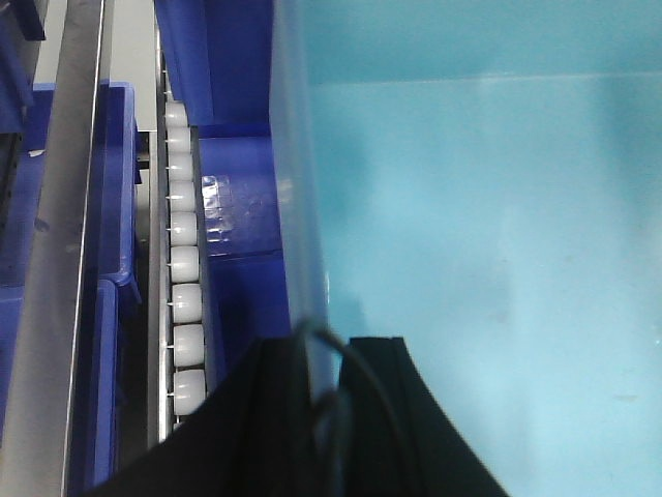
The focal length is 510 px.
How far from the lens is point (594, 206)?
0.723 feet

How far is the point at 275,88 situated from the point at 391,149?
0.203 feet

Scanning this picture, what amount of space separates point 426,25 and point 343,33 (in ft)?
0.12

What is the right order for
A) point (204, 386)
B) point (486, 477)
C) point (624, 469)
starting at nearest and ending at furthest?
1. point (486, 477)
2. point (624, 469)
3. point (204, 386)

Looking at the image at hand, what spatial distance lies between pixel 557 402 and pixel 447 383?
43 millimetres

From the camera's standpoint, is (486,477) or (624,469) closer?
(486,477)

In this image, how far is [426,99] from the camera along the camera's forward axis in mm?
238

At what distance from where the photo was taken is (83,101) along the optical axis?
18.31 inches

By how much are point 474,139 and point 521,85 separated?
0.04 metres

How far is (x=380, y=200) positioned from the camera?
0.748 feet

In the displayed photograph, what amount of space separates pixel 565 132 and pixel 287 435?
202 millimetres

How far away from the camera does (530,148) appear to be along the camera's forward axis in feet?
0.74

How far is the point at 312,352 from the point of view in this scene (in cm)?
11.2

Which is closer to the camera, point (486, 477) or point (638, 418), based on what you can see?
point (486, 477)

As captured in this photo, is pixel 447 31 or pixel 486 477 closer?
pixel 486 477

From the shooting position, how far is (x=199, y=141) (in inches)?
20.67

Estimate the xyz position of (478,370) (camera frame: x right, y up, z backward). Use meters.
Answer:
(0.067, -0.061, -0.215)

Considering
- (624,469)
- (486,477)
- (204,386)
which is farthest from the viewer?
(204,386)

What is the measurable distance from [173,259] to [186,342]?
0.08m

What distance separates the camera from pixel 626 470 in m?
0.20

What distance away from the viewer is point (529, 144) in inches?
8.95

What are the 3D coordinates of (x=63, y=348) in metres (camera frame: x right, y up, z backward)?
(-0.166, -0.080, -0.335)

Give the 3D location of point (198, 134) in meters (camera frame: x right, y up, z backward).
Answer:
(-0.123, 0.093, -0.520)
